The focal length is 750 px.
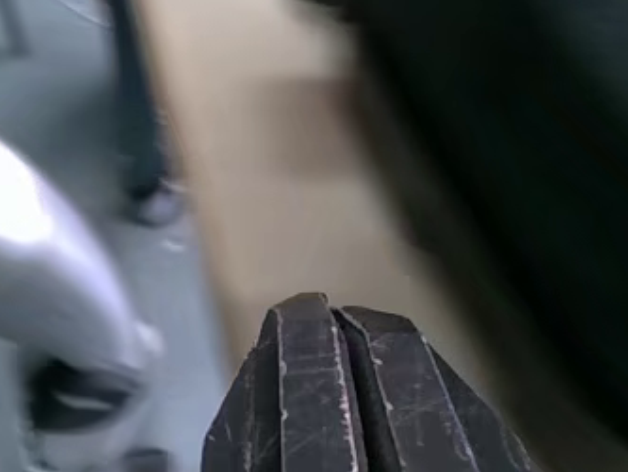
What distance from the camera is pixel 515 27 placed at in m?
0.107

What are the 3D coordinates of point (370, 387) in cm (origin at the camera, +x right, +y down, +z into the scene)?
(0.5, 1.5, 7.2)

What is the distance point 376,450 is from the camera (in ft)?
0.213

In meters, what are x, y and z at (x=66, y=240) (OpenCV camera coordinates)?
(-0.139, 0.003, 0.413)

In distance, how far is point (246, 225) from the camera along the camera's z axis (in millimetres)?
157

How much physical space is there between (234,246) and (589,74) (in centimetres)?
7.9

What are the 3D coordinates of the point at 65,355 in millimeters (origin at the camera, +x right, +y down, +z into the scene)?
(-167, 80, 488)

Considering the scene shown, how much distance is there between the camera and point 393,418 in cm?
6.7

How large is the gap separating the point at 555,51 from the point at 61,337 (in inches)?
16.42

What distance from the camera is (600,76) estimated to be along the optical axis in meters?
0.097

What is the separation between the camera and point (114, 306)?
0.494 metres

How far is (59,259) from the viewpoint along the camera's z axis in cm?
40.9

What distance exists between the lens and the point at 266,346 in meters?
0.078

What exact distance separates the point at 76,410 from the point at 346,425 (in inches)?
21.01

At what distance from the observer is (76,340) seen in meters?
0.475
